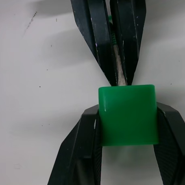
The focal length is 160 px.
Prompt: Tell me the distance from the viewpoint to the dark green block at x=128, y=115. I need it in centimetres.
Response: 7.7

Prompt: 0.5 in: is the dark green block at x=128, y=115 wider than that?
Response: Yep.

